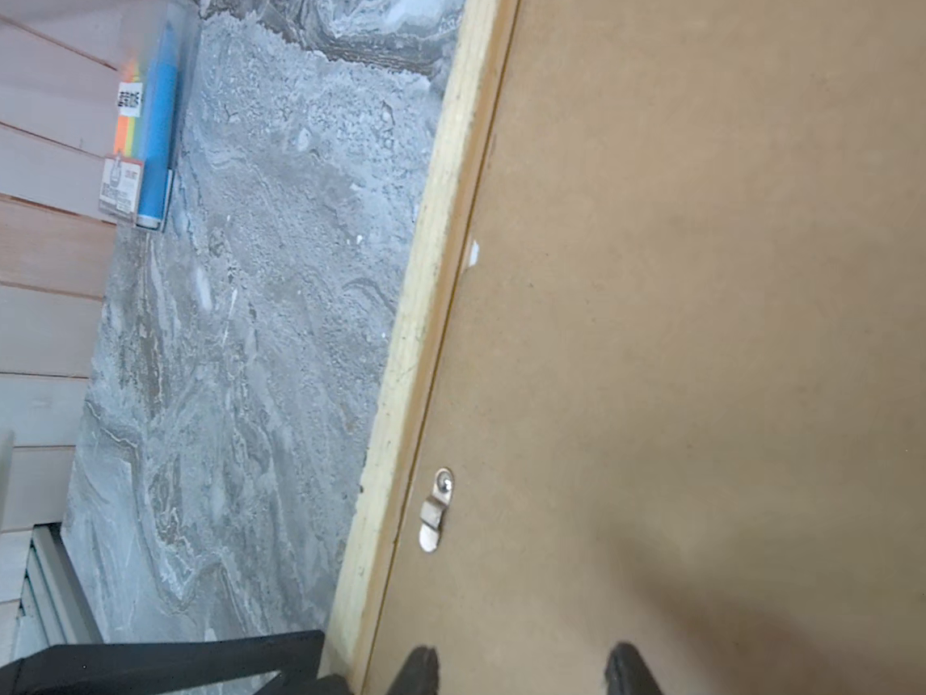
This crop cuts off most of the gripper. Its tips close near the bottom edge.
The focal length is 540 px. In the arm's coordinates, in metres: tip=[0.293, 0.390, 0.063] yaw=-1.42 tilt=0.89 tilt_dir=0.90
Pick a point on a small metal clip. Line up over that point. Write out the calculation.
Small metal clip: at (431, 515)
Going straight down, the gripper lands at: (622, 621)
Error right in the image ≈ -0.064 m
Error up in the image ≈ 0.019 m
Image right, in the arm's axes = (cos(yaw), sin(yaw)) = (cos(-1.42), sin(-1.42)) = (0.150, -0.989)
Image up, in the arm's axes = (-sin(yaw), cos(yaw)) = (0.989, 0.150)
Move = error right · image right + error up · image up = -0.064 · (0.150, -0.989) + 0.019 · (0.989, 0.150) = (0.009, 0.066) m
Goal = tip + move = (0.293, 0.390) + (0.009, 0.066) = (0.302, 0.456) m
Distance to move = √(0.009² + 0.066²) = 0.067 m
Lined up to begin with (within 0.02 m)? 0.067 ≥ 0.02, so no
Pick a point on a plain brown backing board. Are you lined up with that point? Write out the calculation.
Plain brown backing board: at (883, 418)
Going straight down, the gripper lands at: (622, 621)
Error right in the image ≈ 0.054 m
Error up in the image ≈ 0.042 m
Image right, in the arm's axes = (cos(yaw), sin(yaw)) = (cos(-1.42), sin(-1.42)) = (0.150, -0.989)
Image up, in the arm's axes = (-sin(yaw), cos(yaw)) = (0.989, 0.150)
Move = error right · image right + error up · image up = 0.054 · (0.150, -0.989) + 0.042 · (0.989, 0.150) = (0.050, -0.047) m
Goal = tip + move = (0.293, 0.390) + (0.050, -0.047) = (0.343, 0.343) m
Distance to move = √(0.050² + (-0.047)²) = 0.069 m
Lined up (within 0.02 m)? 0.069 ≥ 0.02, so no
